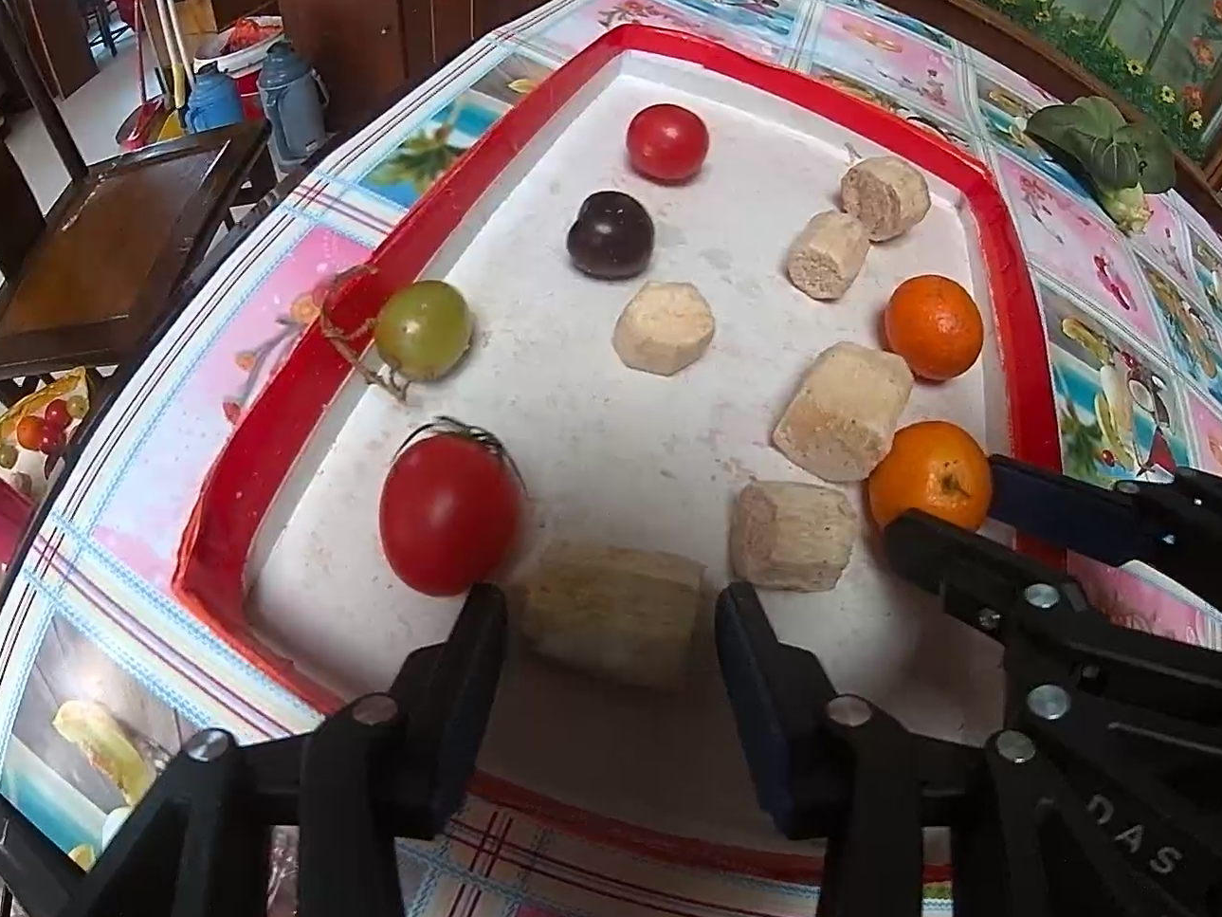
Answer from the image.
> will need to grip the red tomato at (449, 511), how wide is it
Around 1.2 in.
> Say which is more distant from the camera: the red tomato at (449, 511) or the red-rimmed white tray at (1012, 269).
The red-rimmed white tray.
> How far apart, point to point, are the red tomato at (449, 511) and the red-rimmed white tray at (1012, 269)?
Around 8.8 in.
